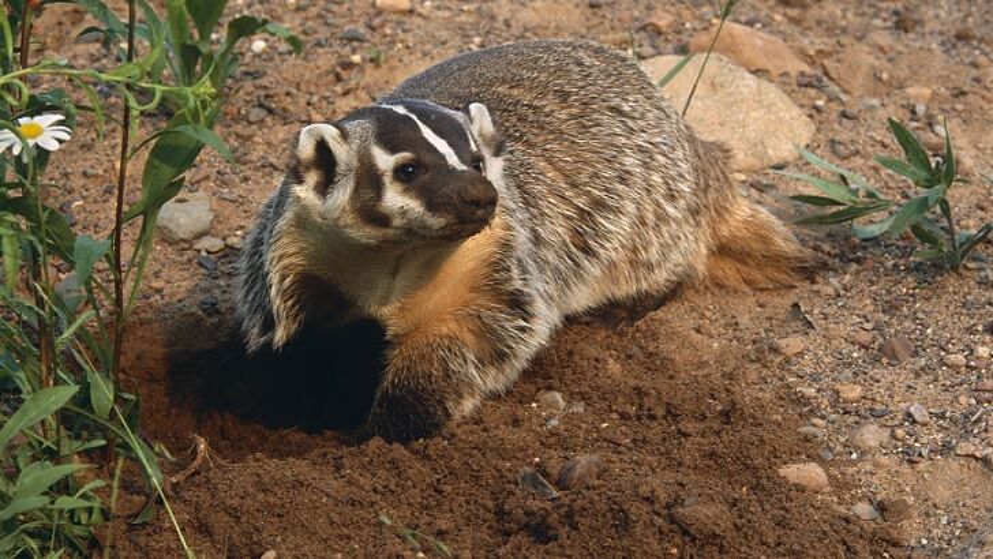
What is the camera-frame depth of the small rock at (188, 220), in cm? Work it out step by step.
Edge pixels: (156, 217), (214, 217)
Actual size across the line of sight ≈ 22.8 cm
Size in pixels = 214 - 156 = 58 px
Focal length ≈ 1410 px
Depth = focal length × actual size / size in pixels = 1410 × 22.8 / 58 = 554.3 cm
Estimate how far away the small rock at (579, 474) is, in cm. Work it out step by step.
Edge pixels: (558, 487), (600, 458)
Actual size across the line of sight ≈ 14.4 cm
Size in pixels = √((600 - 558)² + (487 - 458)²) = 51 px
Depth = focal length × actual size / size in pixels = 1410 × 14.4 / 51 = 398.1 cm
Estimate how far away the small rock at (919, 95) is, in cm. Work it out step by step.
Edge pixels: (903, 92), (932, 93)
Actual size across the line of sight ≈ 13.9 cm
Size in pixels = √((932 - 903)² + (93 - 92)²) = 29 px
Depth = focal length × actual size / size in pixels = 1410 × 13.9 / 29 = 675.8 cm
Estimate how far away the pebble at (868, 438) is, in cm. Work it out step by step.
Edge pixels: (848, 437), (888, 437)
Actual size across the line of sight ≈ 12.0 cm
Size in pixels = 888 - 848 = 40 px
Depth = focal length × actual size / size in pixels = 1410 × 12.0 / 40 = 423.0 cm
